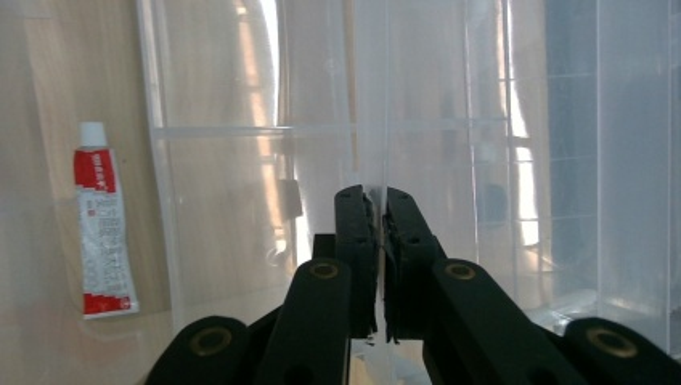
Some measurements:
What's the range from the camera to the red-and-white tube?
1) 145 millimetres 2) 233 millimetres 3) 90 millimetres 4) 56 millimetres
2) 233 millimetres
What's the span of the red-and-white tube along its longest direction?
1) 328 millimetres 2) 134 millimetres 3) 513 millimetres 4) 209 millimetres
2) 134 millimetres
